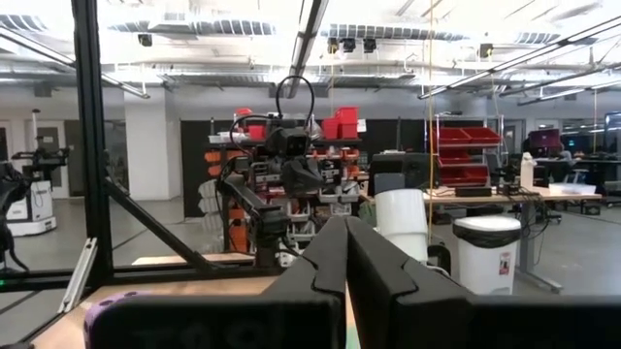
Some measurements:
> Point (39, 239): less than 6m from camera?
Yes.
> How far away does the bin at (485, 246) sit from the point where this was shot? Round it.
2.1m.
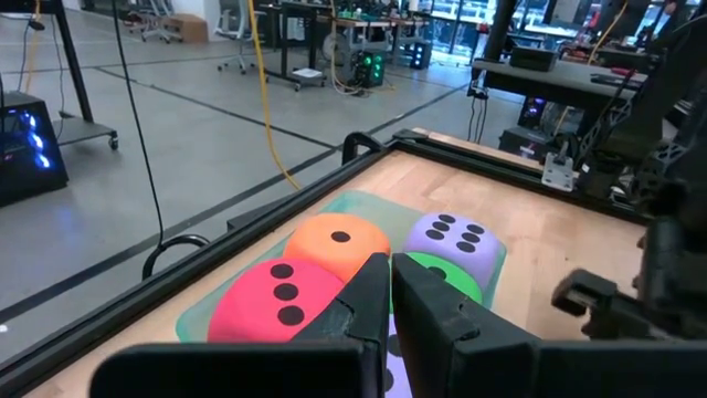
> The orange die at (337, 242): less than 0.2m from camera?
No.
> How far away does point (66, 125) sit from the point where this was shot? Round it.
2.5m.
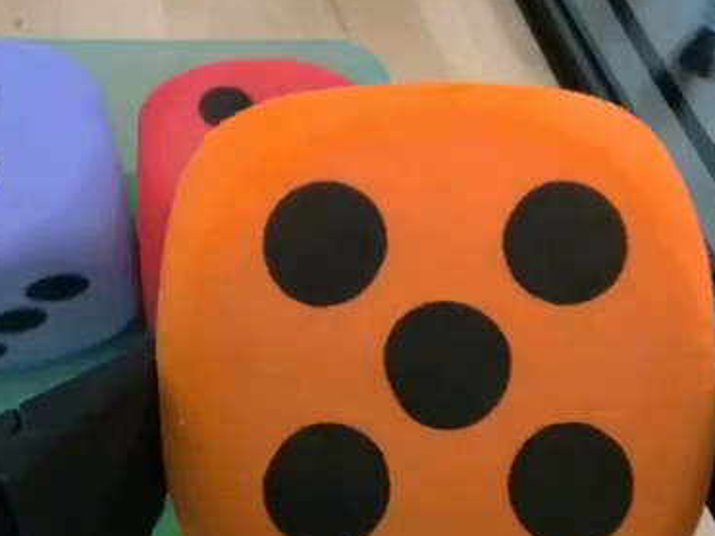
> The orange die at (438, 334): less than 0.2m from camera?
Yes.
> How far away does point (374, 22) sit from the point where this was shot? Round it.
0.3m.
